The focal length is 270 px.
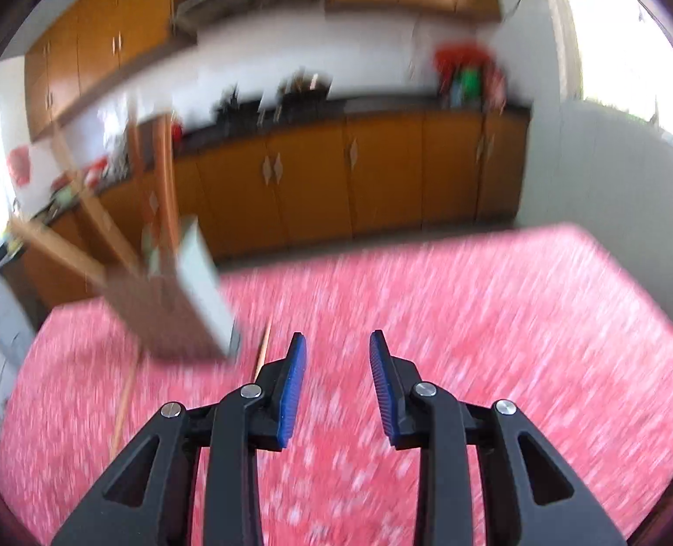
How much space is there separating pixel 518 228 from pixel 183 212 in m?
2.187

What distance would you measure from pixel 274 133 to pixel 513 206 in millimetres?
1591

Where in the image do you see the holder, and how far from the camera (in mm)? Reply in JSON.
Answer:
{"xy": [173, 303], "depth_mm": 217}

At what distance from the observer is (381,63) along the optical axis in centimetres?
142.8

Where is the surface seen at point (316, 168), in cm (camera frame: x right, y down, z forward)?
(-10.2, -53.5, 131.2)

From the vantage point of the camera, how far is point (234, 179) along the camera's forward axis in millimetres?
1287

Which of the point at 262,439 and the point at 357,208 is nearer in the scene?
the point at 262,439

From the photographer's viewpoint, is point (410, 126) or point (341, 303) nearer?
point (341, 303)

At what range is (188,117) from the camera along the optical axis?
1486mm

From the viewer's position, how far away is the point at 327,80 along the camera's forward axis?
4.864 ft

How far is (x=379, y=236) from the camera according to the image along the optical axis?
159.4cm

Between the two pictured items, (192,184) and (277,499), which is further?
(192,184)

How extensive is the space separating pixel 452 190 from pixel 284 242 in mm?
1046

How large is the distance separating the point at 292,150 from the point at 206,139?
0.548m

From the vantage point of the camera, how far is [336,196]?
4.643 ft

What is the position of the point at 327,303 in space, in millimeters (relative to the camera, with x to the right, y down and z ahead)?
(-12, 39, 348)

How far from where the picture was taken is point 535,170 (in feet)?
4.163

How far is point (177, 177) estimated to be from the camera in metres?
1.222
